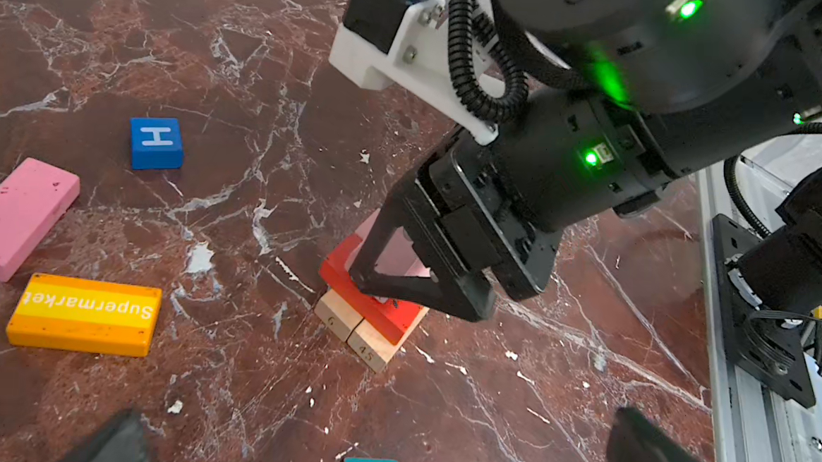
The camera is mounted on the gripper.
Question: Would you need to subtract from the orange block at pixel 72,314's x-coordinate to reach the centre's x?
Answer: no

Question: For a loop over y counting up from 0 in top-left-origin pixel coordinates, which is reached first, the orange block at pixel 72,314 or the pale pink block at pixel 10,221?
Answer: the pale pink block

Question: Suppose you tipped the photo onto its side so its top edge faced right. Which of the pale pink block at pixel 10,221 or the orange block at pixel 72,314 would sit nearer the left edge?
Answer: the orange block

